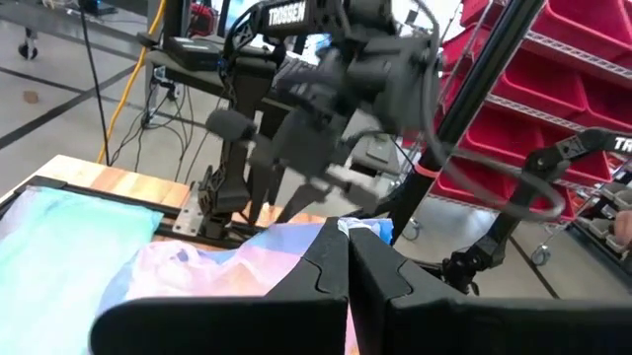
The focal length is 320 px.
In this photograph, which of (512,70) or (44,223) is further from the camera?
(512,70)

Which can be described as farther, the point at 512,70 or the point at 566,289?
the point at 566,289

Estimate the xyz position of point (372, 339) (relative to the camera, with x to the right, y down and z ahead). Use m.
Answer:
(0.012, 0.036, 0.072)

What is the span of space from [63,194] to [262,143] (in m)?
0.55

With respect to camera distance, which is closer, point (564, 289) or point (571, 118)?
point (571, 118)

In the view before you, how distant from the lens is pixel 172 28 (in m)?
0.89

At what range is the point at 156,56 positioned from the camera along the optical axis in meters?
0.89

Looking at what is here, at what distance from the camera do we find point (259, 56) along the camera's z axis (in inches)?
19.91

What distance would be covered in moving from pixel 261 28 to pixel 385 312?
474mm

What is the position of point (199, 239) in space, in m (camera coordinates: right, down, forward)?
(-0.249, 0.123, 0.669)

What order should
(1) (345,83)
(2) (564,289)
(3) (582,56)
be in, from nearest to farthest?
1. (1) (345,83)
2. (3) (582,56)
3. (2) (564,289)

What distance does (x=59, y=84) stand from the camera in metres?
2.43

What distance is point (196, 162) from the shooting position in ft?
7.15

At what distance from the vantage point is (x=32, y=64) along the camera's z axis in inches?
99.92

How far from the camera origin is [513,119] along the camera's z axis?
1.92m

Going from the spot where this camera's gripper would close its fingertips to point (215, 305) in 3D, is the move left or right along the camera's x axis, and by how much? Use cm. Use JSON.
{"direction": "left", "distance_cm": 2.1}

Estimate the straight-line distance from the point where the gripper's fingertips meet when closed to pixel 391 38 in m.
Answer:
0.24

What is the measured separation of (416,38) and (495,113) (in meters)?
1.87

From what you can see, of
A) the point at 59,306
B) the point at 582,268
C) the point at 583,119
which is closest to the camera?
the point at 59,306

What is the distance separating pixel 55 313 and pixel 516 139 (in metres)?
2.28

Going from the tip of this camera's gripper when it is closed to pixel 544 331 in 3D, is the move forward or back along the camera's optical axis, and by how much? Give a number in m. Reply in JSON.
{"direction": "back", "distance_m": 0.073}

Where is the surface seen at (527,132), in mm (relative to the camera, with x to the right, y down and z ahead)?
(1305, -299, 1979)

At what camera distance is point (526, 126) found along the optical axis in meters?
1.97

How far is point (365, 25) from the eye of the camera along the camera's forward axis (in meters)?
0.30

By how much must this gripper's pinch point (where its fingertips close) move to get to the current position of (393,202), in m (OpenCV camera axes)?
(0.140, 0.025, 0.531)

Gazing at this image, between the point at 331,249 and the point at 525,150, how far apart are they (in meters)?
2.27

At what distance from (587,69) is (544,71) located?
0.20m
